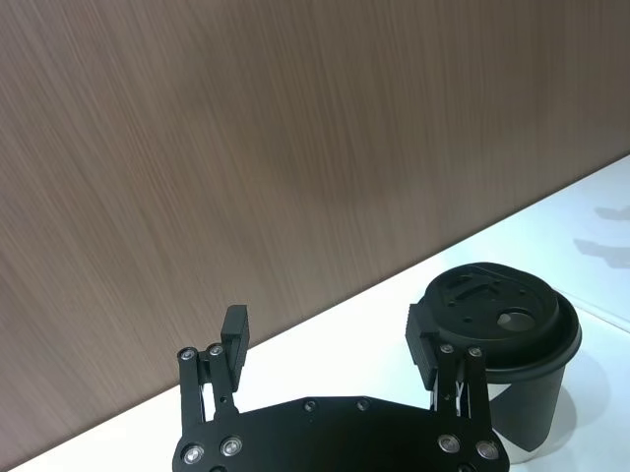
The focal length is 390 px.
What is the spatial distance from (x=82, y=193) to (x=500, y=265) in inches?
12.55

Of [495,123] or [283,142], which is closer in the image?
[283,142]

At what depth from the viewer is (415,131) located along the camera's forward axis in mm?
429

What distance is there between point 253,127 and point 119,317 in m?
0.213

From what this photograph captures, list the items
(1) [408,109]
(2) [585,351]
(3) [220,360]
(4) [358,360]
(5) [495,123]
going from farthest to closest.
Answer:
1. (5) [495,123]
2. (1) [408,109]
3. (4) [358,360]
4. (2) [585,351]
5. (3) [220,360]

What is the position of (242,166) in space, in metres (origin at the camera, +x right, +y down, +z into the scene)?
(-0.066, -0.066, 0.360)

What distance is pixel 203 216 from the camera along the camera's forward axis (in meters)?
0.358

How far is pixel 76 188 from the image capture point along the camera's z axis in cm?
30.9

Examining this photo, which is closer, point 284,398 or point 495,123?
point 284,398

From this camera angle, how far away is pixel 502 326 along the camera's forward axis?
0.667 ft

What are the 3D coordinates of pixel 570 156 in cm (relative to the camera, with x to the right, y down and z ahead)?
(36.9, -11.7, 55.3)

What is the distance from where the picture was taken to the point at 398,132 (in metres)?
0.419

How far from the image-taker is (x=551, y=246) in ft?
1.440

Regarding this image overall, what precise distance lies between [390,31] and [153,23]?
22.0 cm

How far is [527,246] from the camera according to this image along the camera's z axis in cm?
45.2

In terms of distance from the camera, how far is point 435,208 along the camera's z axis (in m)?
0.475

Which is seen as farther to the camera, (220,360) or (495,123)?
(495,123)

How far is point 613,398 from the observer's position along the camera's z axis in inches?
10.35

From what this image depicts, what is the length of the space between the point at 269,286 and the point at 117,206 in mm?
165

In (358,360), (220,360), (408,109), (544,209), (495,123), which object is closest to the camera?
(220,360)

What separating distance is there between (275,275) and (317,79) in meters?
0.200

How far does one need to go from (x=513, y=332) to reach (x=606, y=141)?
542 millimetres

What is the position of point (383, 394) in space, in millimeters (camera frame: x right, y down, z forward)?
(58, 131, 321)
